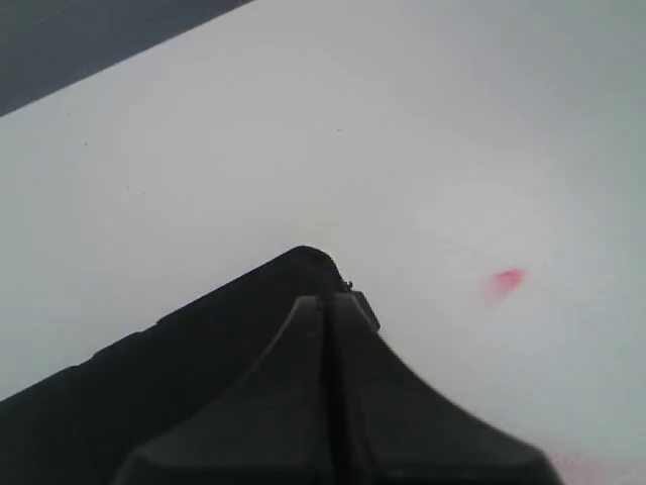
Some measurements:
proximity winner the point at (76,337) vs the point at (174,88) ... The point at (76,337).
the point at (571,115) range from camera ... 13.1 inches.
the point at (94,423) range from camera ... 10.4 inches.
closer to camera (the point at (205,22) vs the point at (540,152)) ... The point at (540,152).
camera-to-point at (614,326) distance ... 11.3 inches.
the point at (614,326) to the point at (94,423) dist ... 11.5 inches.
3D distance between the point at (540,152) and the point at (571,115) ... 1.4 inches.
